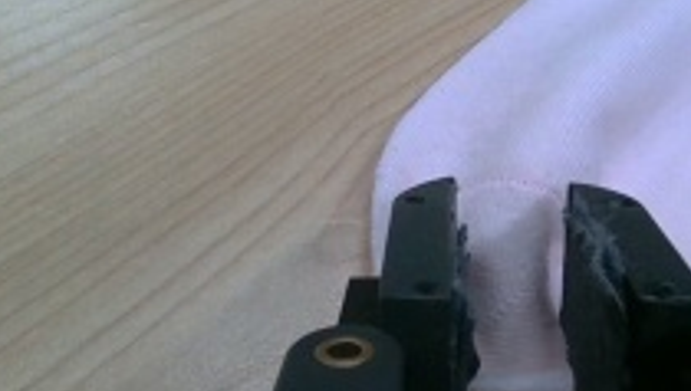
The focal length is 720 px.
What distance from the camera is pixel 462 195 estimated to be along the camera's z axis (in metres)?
0.102

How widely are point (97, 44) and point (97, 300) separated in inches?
2.00

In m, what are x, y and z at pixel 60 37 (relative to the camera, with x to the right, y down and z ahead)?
(-0.050, -0.028, 0.137)

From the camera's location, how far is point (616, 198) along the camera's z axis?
0.087 meters

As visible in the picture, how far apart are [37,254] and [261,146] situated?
0.126 ft

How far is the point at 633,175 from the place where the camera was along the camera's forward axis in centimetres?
11.5

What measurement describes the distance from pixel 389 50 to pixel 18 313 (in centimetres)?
7.8

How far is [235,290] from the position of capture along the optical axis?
11.1 centimetres

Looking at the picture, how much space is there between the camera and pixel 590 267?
79 millimetres

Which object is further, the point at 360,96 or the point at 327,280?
the point at 360,96

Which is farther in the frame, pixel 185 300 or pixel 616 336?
pixel 185 300

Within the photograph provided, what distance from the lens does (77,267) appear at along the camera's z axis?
0.369 feet

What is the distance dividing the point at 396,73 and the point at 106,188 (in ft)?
0.181

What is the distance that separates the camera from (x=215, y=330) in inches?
4.24

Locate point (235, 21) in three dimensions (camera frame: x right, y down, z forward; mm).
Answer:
(-20, -33, 142)

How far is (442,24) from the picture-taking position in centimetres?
14.5

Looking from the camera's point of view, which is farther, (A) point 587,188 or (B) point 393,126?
(B) point 393,126

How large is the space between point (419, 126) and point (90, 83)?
58 millimetres

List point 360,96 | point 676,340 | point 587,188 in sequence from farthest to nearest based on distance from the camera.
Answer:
point 360,96, point 587,188, point 676,340

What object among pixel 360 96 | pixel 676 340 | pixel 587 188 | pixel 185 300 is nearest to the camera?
pixel 676 340

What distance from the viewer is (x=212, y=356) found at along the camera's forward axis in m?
0.106

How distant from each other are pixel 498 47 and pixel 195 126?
0.194 feet

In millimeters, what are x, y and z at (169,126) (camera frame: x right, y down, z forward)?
(-29, -12, 128)
